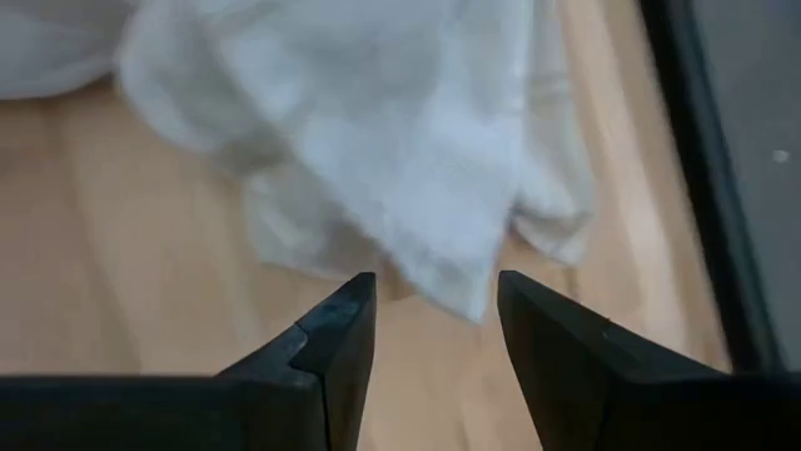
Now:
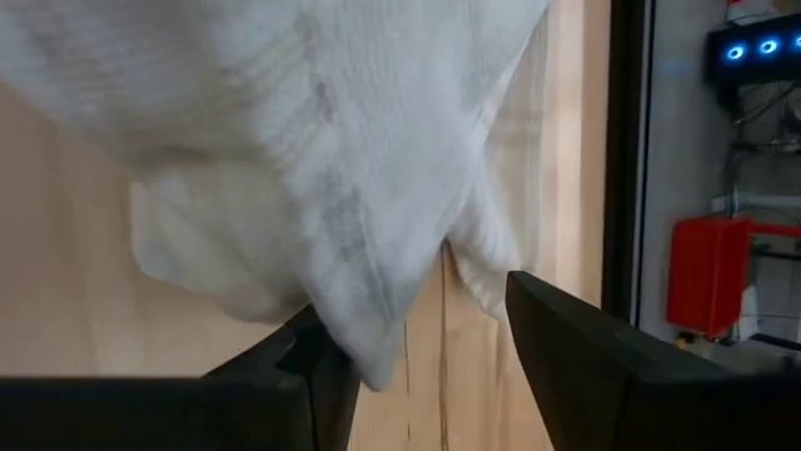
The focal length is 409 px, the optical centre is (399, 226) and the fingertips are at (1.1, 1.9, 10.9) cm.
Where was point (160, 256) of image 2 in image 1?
[267, 242]
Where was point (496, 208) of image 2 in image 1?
[538, 169]
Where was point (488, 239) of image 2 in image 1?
[535, 196]
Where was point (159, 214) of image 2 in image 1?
[258, 209]
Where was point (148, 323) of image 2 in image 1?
[267, 301]
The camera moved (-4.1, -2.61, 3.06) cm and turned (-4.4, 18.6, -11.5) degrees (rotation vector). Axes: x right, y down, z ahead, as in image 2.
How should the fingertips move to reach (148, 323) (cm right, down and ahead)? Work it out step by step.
Match in image 1: (267, 301)
Lens distortion: small
With the camera's turn undone = (267, 301) rotated by (4.4, -18.6, 11.5) degrees = (87, 232)
Disparity in y = 232 - 323 = -91 px
Pixels from centre = 232 - 226 = 6 px
Depth = (focal length × move down - pixels from centre × move ahead) / disparity = (409 × (-2.61) - 6 × 3.06) / (-91) = (-1067.49 - 18.36) / (-91) = -1085.85 / (-91) = 11.9 cm
Right of the camera = (x - centre x) × depth / focal length = (148 - 399) × 11.9 / 409 = -7.3 cm
Down from the camera = (y - centre y) × depth / focal length = (323 - 226) × 11.9 / 409 = 2.8 cm
From the fingertips = (right, down, depth) - fingertips = (-7.3, 2.8, 11.9) - (1.1, 1.9, 10.9) = (-8.4, 0.9, 1.0) cm
Between the fingers? no
